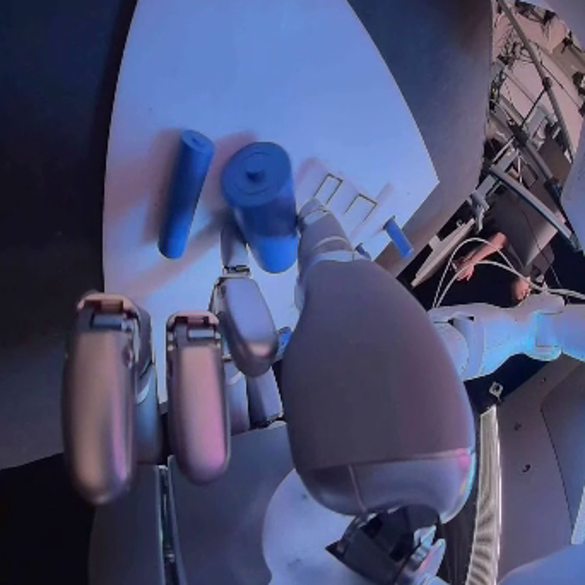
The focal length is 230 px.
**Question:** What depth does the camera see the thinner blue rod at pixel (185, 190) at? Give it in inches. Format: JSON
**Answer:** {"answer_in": 3.3}

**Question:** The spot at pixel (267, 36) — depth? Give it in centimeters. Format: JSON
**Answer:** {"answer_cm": 7.0}

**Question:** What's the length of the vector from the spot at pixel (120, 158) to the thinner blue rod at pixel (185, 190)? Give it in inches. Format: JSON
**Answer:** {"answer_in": 1.2}

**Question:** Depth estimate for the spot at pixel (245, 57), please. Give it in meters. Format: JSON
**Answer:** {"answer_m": 0.072}

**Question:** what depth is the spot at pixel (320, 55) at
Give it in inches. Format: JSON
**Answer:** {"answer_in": 3.4}

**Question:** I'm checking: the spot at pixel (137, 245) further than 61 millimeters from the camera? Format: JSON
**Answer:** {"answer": true}

